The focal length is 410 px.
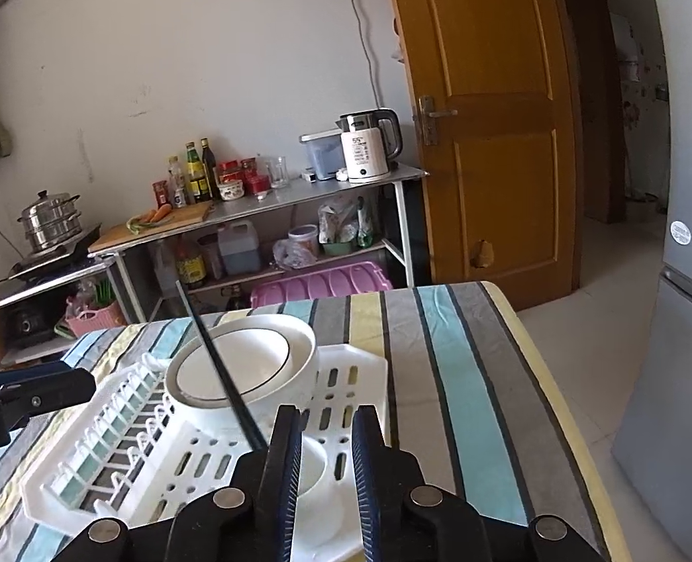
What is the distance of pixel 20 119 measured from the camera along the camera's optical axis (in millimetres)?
1327

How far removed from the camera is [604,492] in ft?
0.819

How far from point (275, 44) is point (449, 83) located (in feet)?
2.429

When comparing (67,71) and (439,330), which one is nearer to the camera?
(439,330)

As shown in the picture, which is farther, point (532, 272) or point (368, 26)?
point (532, 272)

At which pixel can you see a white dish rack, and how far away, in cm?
[75, 488], 30.7 cm

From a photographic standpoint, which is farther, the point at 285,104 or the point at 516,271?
the point at 516,271

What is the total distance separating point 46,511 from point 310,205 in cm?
158.9

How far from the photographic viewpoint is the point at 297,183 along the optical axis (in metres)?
1.625

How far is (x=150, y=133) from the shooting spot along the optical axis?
5.018ft

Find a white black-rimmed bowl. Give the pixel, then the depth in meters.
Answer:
(253, 366), 0.411 meters

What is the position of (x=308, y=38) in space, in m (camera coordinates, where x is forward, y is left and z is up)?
(1.523, 0.145, 1.048)

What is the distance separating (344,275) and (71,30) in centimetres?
170.0

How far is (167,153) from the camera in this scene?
1.575m

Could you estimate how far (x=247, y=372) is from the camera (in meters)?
0.407

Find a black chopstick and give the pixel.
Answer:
[220,366]

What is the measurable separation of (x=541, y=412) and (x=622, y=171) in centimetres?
317.0

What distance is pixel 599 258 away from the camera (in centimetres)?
219.9

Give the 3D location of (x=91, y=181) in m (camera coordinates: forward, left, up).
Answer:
(1.535, 1.125, 0.475)

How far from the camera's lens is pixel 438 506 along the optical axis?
6.8 cm
